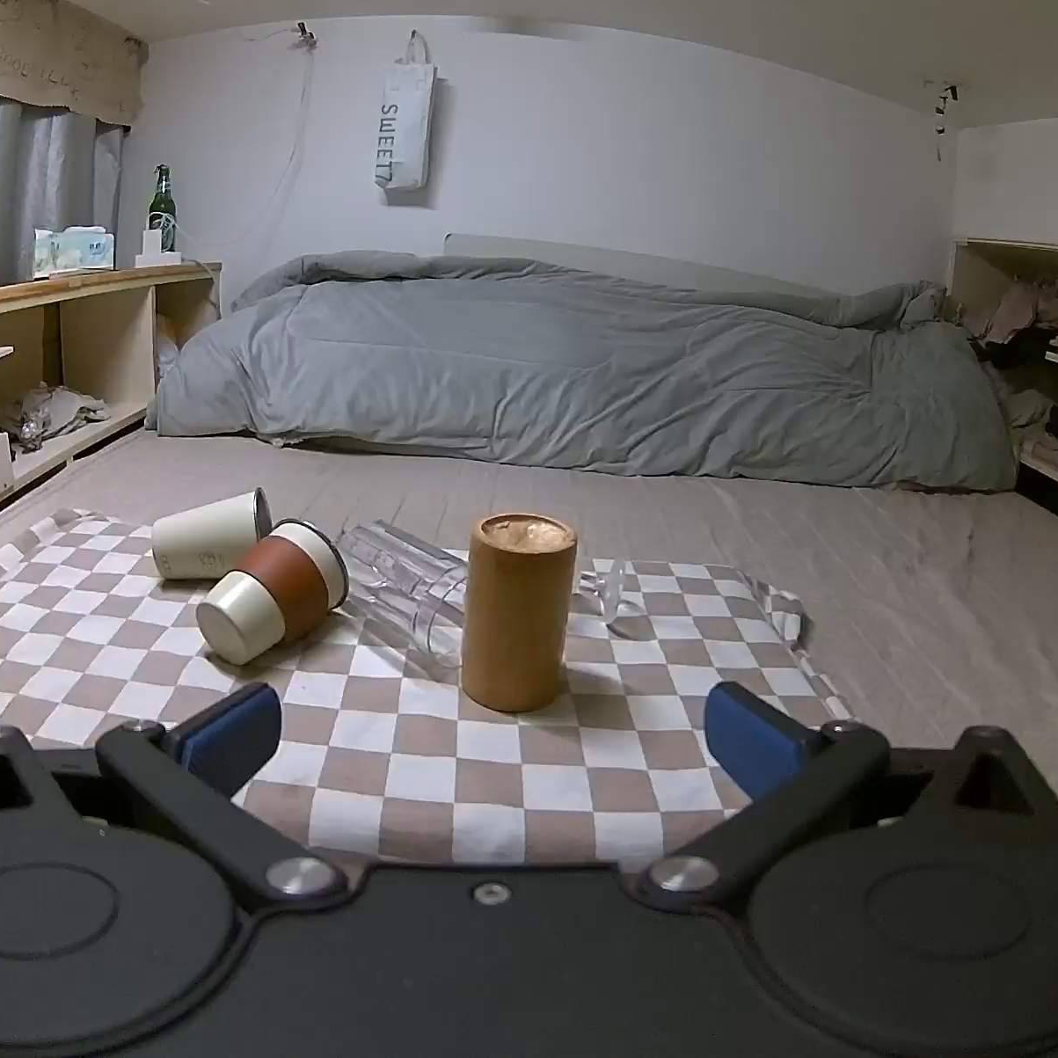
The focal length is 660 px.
[request] Fingers open to 10 cm. Is the wooden cup at [520, 555] too wide for them? Format: JSON
[reply] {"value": false}
[request] Taking the wooden cup at [520, 555] as the fixed target, in which direction, right or left, must the checkered cloth at [66, 638] travel within the frame? Format: JSON
[reply] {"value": "right"}
